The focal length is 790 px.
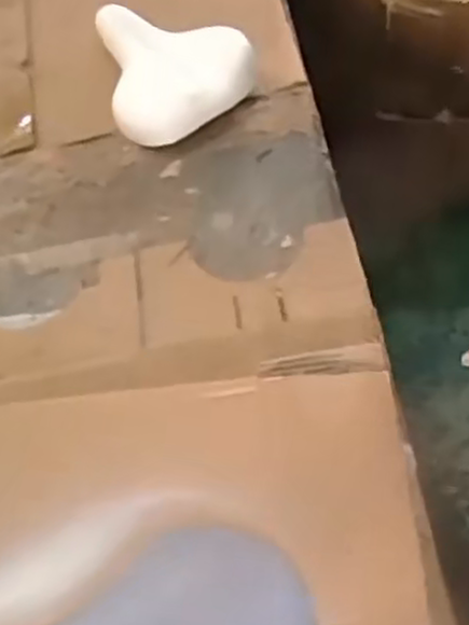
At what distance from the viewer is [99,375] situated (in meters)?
0.799

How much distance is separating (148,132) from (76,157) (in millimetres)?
101

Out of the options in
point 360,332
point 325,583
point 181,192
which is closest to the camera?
point 325,583

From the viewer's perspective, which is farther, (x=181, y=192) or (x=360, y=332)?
(x=181, y=192)

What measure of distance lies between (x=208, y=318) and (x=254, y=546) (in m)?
0.244

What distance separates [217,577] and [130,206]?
453mm

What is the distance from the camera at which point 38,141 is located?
1043 mm

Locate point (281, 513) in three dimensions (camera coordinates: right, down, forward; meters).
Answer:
(0.043, 0.175, 0.688)

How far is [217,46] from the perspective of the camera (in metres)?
1.021

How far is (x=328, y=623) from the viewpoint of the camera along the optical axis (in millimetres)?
641

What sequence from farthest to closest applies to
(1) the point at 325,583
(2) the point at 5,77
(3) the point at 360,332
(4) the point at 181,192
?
(2) the point at 5,77
(4) the point at 181,192
(3) the point at 360,332
(1) the point at 325,583

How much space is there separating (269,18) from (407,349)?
0.774 m

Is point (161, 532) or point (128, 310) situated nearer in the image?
point (161, 532)

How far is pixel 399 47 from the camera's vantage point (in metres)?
1.322

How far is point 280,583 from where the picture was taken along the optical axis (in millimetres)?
660

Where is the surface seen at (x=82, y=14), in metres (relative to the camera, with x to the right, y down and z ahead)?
(-0.217, -0.431, 1.159)

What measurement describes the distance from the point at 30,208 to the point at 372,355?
1.595 ft

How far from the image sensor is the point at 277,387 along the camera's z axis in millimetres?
732

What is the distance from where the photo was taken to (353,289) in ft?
2.666

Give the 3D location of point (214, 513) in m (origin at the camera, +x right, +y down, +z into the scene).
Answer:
(-0.016, 0.174, 0.691)

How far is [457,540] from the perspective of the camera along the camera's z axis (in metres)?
1.448

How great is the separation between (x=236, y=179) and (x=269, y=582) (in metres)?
0.479
